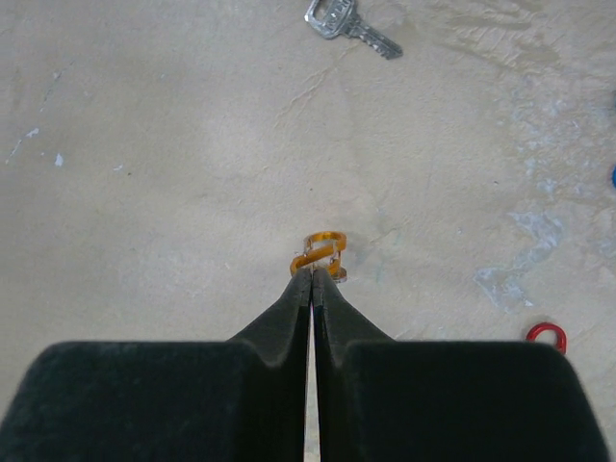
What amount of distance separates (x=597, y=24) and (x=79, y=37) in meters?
0.276

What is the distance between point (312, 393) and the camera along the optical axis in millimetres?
107

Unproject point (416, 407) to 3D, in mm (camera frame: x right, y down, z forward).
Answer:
(8, 14, 31)

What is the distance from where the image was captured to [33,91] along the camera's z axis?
0.716 ft

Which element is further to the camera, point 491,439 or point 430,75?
point 430,75

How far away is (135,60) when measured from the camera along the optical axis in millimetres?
210

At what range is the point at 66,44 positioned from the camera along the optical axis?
212mm

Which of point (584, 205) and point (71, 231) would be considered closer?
point (584, 205)

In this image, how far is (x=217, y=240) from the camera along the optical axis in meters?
0.224

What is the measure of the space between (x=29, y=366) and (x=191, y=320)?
0.395 feet

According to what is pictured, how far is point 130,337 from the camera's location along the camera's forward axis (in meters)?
0.239

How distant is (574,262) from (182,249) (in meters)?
0.225

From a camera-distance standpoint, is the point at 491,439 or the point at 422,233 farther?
the point at 422,233

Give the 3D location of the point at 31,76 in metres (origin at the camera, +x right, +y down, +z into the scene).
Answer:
(-0.164, -0.093, 0.217)

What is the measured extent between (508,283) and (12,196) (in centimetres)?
30.2

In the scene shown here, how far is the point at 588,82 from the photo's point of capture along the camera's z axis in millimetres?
192

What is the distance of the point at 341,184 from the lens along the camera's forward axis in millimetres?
212
